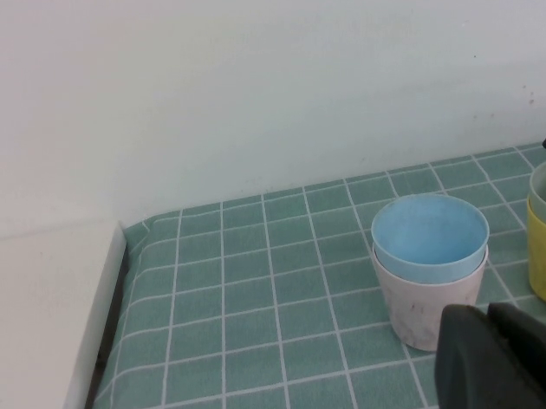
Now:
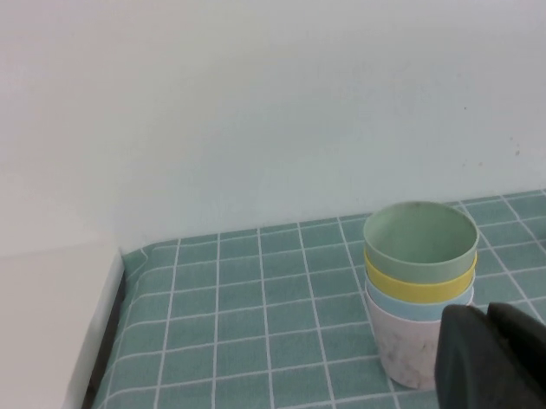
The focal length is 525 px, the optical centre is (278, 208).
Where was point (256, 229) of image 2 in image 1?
[260, 195]
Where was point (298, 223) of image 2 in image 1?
[303, 188]
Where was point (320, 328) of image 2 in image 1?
[330, 296]
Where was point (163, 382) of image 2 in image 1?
[171, 358]
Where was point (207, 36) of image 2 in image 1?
out of view
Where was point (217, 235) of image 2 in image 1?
[220, 204]
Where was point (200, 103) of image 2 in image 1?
[193, 65]
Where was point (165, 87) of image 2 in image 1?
[155, 49]
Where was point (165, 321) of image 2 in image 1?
[171, 296]
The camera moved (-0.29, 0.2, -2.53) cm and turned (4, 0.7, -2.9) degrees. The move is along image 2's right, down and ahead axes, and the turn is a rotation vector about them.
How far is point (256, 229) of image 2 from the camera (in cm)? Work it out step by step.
In image 1: (260, 195)
Lens distortion: small
With the camera's turn undone = (260, 195) rotated by (-4, -0.7, 2.9) degrees = (253, 231)
Parallax in x = 253 − 256 = -3 px, too small to triangulate
Depth ≈ 68.2 cm
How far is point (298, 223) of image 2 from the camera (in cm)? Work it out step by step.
In image 1: (303, 188)
Lens distortion: small
With the camera's turn undone = (303, 188) rotated by (-4, -0.7, 2.9) degrees = (297, 226)
Parallax in y = 226 − 223 = 3 px, too small to triangulate
Depth ≈ 67.9 cm
